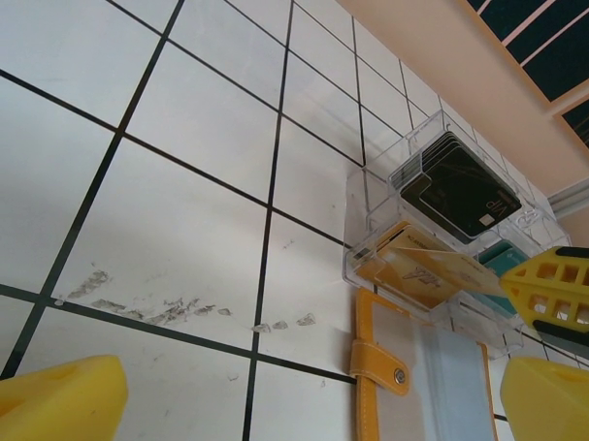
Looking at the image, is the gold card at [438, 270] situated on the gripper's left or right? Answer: right
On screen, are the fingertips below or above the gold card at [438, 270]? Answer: below
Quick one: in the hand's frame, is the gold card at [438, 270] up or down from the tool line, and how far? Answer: down by 3.0 inches
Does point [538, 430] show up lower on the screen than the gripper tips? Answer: yep
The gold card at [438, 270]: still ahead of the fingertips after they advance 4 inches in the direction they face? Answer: yep
